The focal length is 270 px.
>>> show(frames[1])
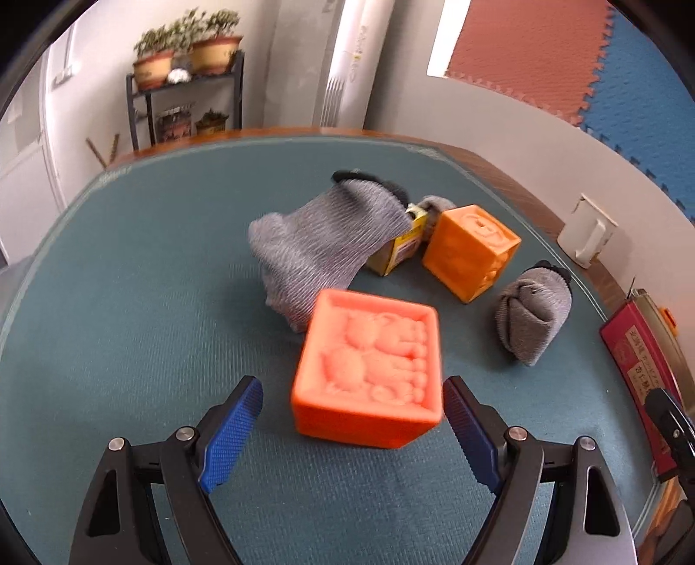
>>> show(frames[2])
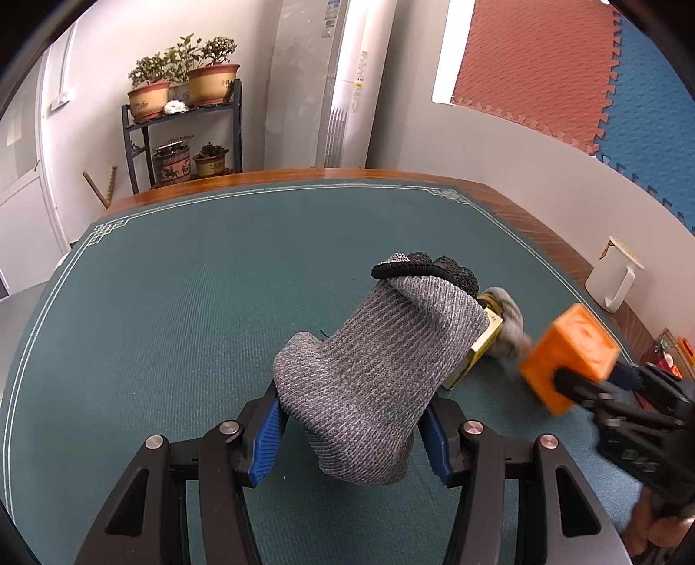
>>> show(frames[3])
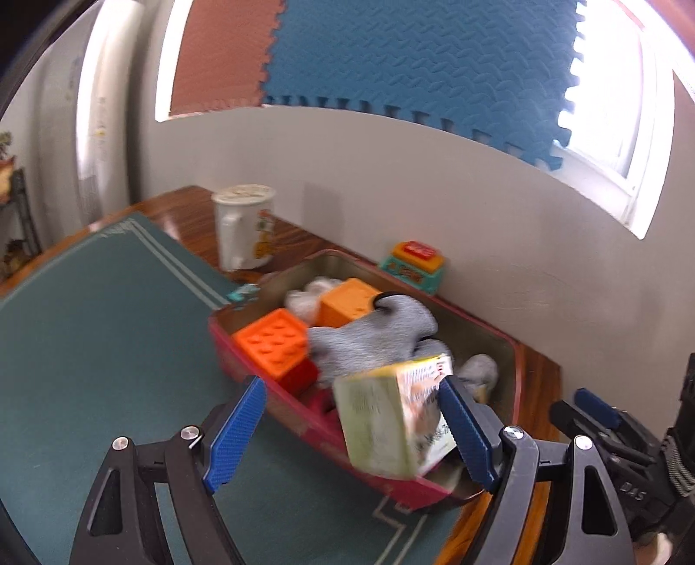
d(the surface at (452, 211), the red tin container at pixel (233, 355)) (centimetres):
30.0
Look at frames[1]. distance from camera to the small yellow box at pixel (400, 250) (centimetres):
19.0
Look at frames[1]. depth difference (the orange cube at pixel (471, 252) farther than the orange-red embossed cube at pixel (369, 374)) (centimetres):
8.0
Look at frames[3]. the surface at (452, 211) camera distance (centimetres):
31.3
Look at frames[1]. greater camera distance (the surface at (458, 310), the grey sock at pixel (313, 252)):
surface at (458, 310)
